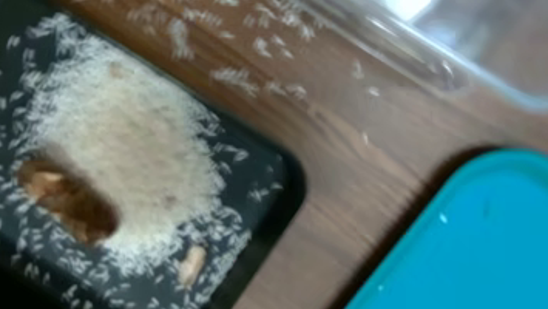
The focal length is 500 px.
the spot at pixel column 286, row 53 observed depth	31cm
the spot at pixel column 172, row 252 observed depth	33cm
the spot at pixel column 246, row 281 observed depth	32cm
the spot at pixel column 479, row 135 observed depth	32cm
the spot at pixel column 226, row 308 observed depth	33cm
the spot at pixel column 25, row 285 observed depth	33cm
